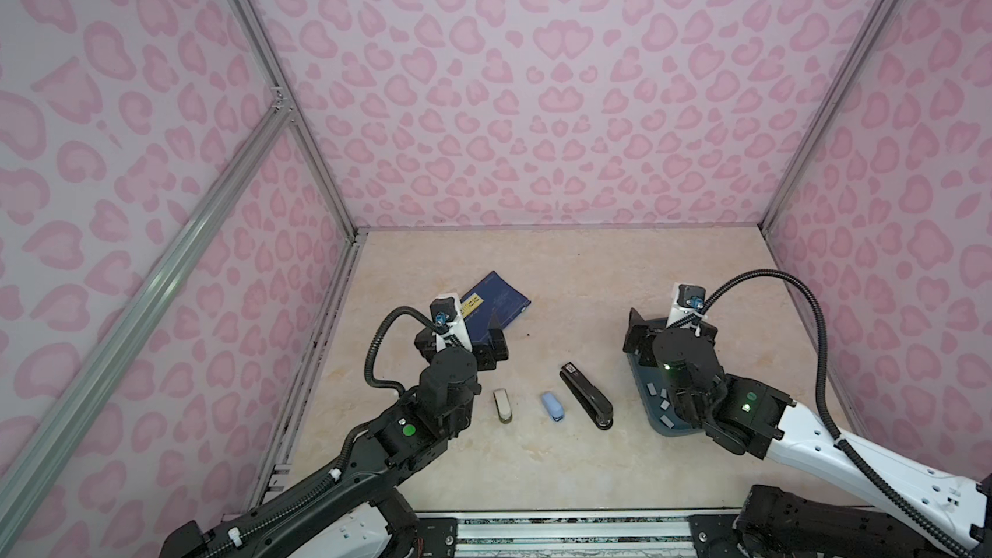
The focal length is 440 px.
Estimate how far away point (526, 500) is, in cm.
80.0
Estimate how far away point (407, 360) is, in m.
0.980
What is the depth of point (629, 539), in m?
0.760
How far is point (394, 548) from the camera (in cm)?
64.3
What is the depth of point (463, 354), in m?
0.565
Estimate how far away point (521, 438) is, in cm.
86.8
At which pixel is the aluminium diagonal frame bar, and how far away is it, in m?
(192, 242), 0.673 m
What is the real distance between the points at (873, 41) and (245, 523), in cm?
124.3
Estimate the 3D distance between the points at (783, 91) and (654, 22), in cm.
34.2
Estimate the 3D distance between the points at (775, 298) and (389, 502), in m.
0.957
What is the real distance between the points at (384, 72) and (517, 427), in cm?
79.5
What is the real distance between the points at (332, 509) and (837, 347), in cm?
105.6
